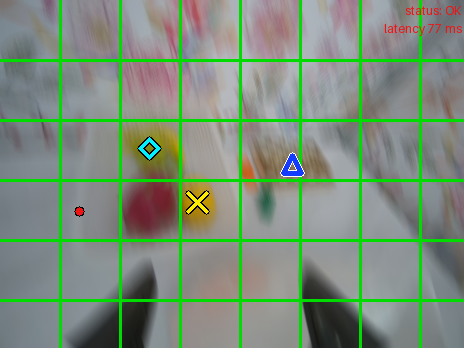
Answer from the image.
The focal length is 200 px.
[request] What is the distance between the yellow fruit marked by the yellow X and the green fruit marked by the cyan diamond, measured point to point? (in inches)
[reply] About 6.6 inches
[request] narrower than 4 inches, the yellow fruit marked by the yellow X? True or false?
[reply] True
